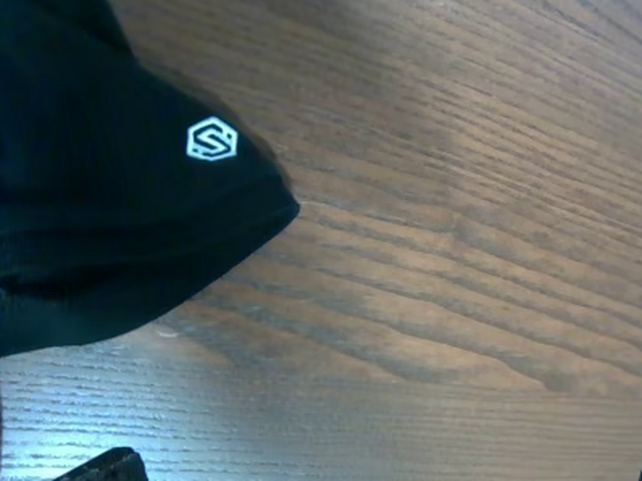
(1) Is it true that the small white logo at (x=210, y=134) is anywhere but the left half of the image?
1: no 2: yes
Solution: 1
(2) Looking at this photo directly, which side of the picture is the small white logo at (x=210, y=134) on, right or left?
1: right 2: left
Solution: 2
